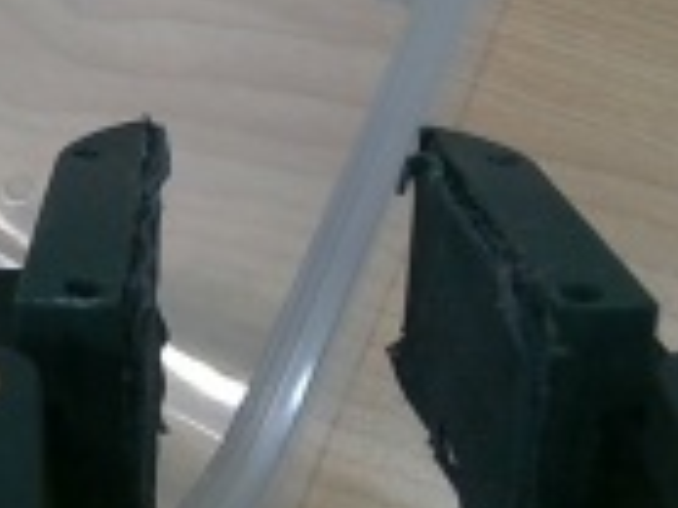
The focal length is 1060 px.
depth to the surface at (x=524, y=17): 8.7 in
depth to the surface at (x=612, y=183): 8.2 in
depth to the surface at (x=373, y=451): 7.5 in
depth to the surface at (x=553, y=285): 3.1 in
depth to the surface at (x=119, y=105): 8.5 in
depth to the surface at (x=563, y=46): 8.6 in
